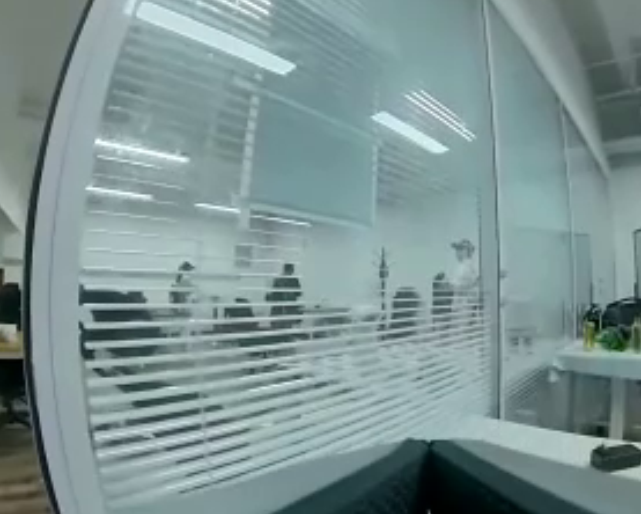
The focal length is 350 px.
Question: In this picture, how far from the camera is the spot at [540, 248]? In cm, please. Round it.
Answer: 132 centimetres

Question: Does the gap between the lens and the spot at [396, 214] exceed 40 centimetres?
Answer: yes

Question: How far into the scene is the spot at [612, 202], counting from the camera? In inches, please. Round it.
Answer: 125 inches

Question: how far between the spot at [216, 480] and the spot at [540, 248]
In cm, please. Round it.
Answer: 144 centimetres

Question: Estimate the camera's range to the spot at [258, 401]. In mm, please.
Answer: 552 millimetres

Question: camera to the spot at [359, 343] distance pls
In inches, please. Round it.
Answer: 27 inches

